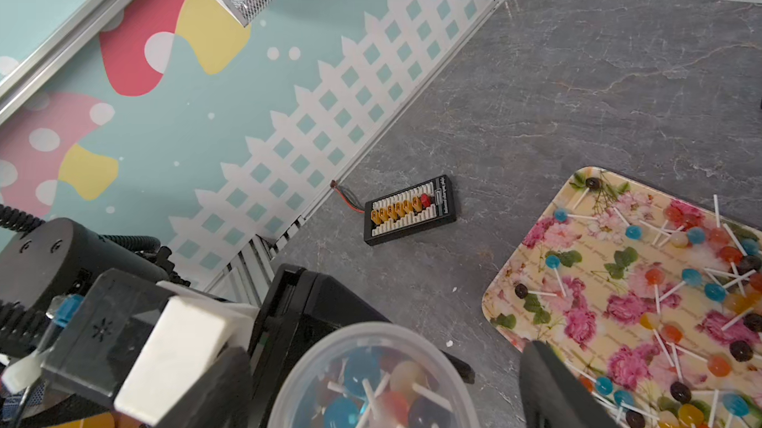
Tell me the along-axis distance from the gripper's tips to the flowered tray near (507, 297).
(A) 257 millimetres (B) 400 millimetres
A
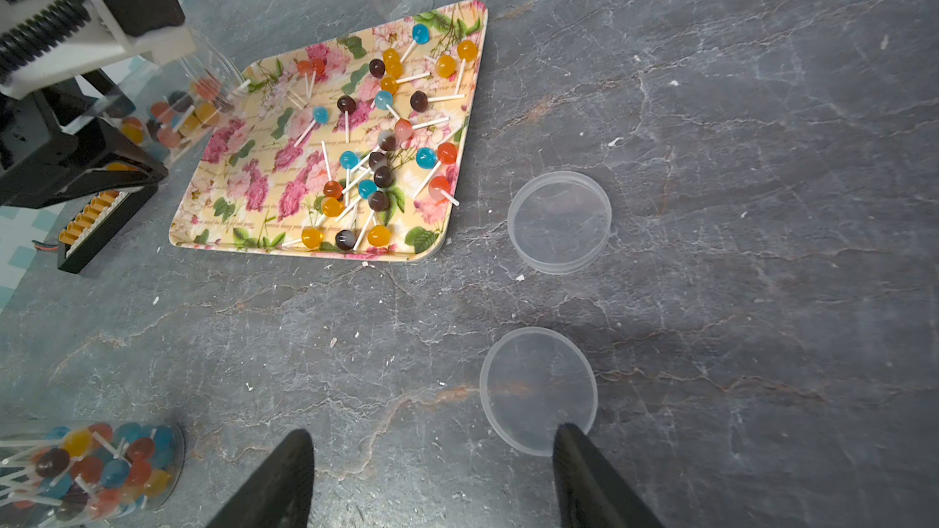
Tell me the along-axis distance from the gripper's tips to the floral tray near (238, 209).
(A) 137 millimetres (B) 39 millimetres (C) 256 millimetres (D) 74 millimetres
C
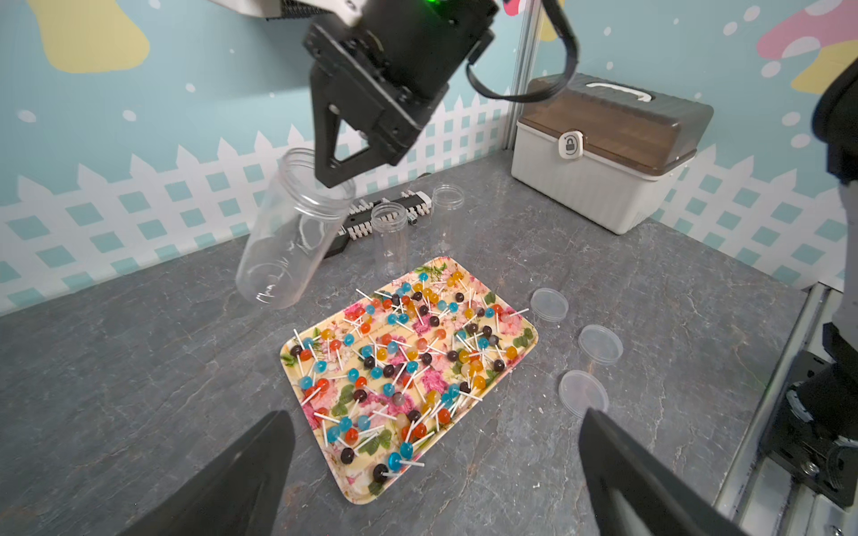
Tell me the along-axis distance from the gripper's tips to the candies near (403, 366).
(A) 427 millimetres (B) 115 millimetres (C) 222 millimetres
C
